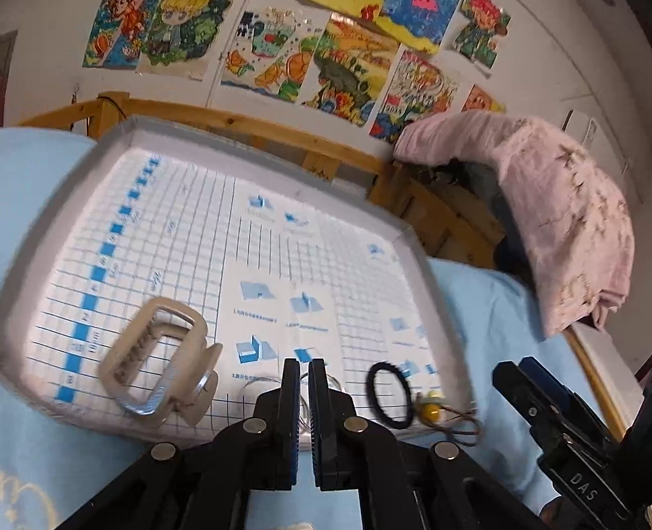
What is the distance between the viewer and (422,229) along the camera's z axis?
87.0 centimetres

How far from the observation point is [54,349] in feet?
0.329

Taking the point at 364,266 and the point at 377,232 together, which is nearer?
the point at 364,266

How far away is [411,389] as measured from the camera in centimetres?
22.7

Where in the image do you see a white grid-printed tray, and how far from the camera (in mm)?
(84, 184), 150 mm

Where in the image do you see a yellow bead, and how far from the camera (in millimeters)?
(433,410), 208 millimeters

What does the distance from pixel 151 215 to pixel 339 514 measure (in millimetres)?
239

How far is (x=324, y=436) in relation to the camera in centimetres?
6.9

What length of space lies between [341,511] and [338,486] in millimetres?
119

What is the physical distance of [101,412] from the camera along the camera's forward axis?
99 millimetres

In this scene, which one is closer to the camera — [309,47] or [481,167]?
[481,167]

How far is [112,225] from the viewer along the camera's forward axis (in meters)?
0.161

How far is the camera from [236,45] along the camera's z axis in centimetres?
69.8

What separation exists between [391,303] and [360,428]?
0.733 ft

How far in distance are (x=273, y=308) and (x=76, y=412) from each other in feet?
0.476

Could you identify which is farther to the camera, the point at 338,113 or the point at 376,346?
the point at 338,113

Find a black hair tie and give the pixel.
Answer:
[388, 392]

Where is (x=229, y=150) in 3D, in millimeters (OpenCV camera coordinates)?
(-89, -110, 255)

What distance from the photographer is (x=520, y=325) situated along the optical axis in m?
0.351

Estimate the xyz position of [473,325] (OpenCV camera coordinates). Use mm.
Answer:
(180, 69, 318)
